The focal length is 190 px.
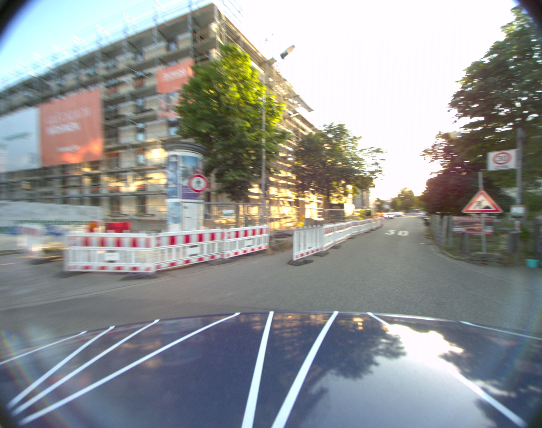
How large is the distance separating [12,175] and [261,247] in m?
34.5

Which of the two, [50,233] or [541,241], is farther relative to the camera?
[50,233]

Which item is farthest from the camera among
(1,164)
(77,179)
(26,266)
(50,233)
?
(1,164)

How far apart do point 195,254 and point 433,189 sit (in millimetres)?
16740

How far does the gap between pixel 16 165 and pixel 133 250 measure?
1145 inches

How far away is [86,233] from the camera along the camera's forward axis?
8.48m

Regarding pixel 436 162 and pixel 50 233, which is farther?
pixel 436 162

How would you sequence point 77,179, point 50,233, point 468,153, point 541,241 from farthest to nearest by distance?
point 77,179, point 468,153, point 50,233, point 541,241

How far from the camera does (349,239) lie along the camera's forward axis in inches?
481

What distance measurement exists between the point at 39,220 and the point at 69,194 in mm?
17122

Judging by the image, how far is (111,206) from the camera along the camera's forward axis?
1803cm

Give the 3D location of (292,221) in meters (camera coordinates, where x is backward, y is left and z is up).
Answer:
(-19.36, -2.16, -0.79)

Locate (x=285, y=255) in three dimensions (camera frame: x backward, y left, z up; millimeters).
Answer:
(-8176, -618, -1801)

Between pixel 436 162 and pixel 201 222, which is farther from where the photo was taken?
pixel 436 162

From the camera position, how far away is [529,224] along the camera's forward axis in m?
6.50

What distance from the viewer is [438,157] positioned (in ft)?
43.0

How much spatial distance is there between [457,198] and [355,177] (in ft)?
22.6

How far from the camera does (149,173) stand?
16.1 metres

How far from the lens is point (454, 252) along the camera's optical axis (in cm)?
843

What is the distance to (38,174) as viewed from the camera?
2157 cm

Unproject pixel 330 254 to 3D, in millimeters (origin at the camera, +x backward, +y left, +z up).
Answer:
(-8456, -2662, -1792)

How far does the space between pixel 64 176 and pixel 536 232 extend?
3019cm

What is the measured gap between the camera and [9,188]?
23378mm
